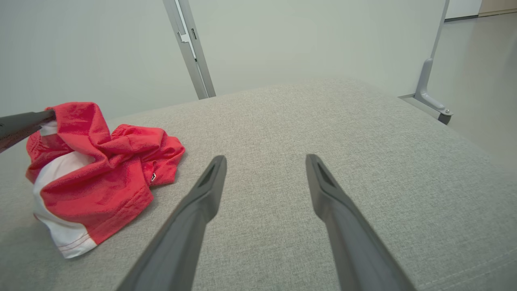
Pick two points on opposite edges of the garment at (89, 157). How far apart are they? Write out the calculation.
Actual size ≈ 15.9 cm
Edges: (52, 107), (135, 217)
Apparent size = √((135 - 52)² + (217 - 107)²) = 138 px
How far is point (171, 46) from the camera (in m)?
0.701
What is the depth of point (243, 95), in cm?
46.6
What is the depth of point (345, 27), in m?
0.749
